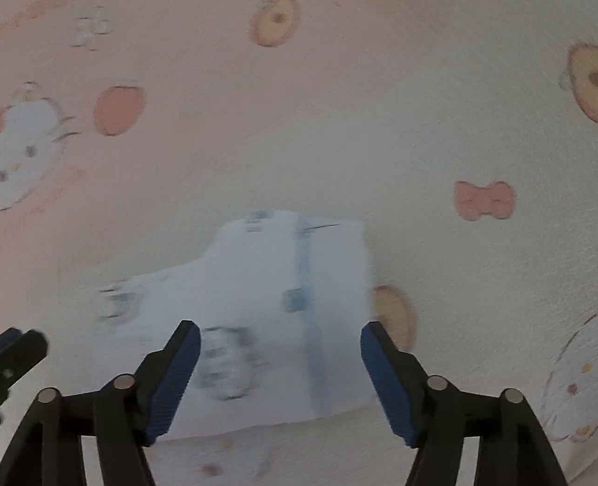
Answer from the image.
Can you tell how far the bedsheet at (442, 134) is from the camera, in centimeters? 21.4 cm
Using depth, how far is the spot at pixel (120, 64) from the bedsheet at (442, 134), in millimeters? 332 mm
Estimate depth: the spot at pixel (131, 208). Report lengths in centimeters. 22.3 cm
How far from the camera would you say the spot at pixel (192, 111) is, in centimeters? 22.4 cm
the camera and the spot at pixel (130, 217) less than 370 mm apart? Yes
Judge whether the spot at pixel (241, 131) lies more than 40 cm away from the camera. No
